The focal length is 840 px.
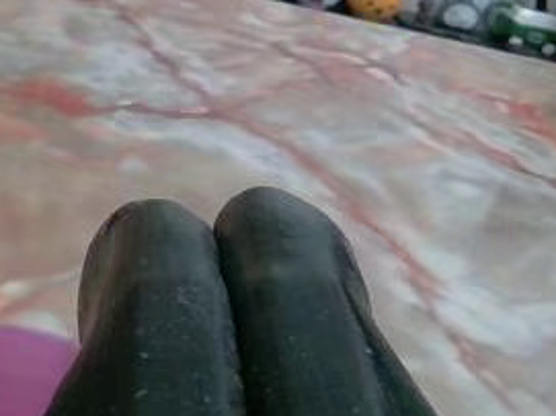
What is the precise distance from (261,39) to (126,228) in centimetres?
68.7

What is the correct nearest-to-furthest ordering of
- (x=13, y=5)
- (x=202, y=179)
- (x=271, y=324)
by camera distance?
1. (x=271, y=324)
2. (x=202, y=179)
3. (x=13, y=5)

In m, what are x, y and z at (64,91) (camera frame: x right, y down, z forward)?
(-0.147, -0.081, 0.552)

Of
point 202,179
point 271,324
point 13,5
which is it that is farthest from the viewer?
point 13,5

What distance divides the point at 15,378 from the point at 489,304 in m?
0.31

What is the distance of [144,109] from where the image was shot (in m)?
0.56

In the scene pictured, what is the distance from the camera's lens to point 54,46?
0.62m

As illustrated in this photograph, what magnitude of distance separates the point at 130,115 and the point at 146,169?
0.230ft

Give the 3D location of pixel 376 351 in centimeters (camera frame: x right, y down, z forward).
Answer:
(0.8, 1.3, 7.5)

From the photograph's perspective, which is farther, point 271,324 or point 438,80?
point 438,80

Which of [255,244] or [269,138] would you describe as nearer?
[255,244]

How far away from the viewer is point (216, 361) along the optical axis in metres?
0.07

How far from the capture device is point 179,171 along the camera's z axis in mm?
499

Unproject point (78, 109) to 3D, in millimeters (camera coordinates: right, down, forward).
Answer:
(-132, -65, 533)

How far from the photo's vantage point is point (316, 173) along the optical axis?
1.795 ft

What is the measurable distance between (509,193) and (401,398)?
1.820 feet

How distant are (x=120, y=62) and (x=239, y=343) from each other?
57.4 centimetres

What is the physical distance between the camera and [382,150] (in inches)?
24.06

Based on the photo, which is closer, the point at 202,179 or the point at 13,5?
the point at 202,179

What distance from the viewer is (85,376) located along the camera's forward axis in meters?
0.07

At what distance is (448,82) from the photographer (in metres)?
0.80

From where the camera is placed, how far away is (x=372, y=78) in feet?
2.44

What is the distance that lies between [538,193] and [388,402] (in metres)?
0.58
